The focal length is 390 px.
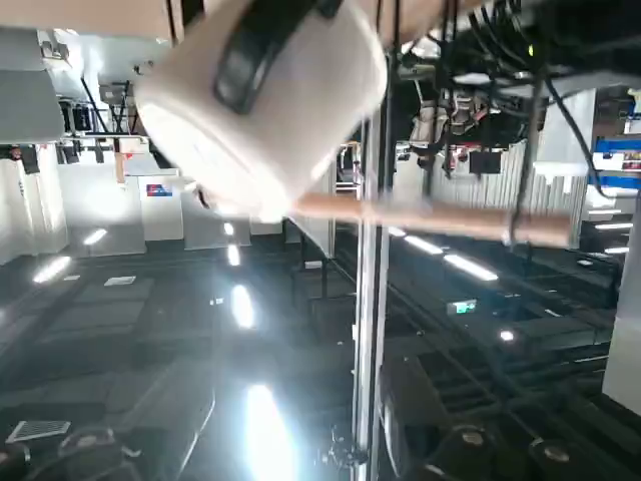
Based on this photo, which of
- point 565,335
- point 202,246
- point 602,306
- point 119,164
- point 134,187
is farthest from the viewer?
point 202,246

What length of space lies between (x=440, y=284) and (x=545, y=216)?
5953mm

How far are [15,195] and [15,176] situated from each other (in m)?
0.302

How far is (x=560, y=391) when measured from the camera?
3714mm

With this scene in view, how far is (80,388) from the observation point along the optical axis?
12.451 feet

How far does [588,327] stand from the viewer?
4.543 metres

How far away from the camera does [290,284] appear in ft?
21.522

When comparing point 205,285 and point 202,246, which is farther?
point 202,246

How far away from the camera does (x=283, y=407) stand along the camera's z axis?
12.131 ft

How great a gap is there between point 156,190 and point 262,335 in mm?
3292

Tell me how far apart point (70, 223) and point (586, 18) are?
7434mm

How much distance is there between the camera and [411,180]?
6.085 m

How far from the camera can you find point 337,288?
6.204 meters

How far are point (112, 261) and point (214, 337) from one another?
3065 millimetres

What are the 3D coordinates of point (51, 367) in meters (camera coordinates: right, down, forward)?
(-2.873, 1.295, 4.054)

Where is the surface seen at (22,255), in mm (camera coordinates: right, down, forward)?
(-5027, 173, 6408)

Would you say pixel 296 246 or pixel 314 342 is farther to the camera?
pixel 296 246

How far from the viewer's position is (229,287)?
592.7 centimetres

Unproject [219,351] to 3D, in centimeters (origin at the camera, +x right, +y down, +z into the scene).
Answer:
(-120.0, 123.3, 447.3)

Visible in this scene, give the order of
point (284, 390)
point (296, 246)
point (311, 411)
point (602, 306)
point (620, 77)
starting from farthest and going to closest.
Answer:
point (296, 246)
point (602, 306)
point (284, 390)
point (311, 411)
point (620, 77)

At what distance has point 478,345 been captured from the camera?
4436 millimetres

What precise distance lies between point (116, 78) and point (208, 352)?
3.432 meters

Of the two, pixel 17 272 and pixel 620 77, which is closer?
pixel 620 77
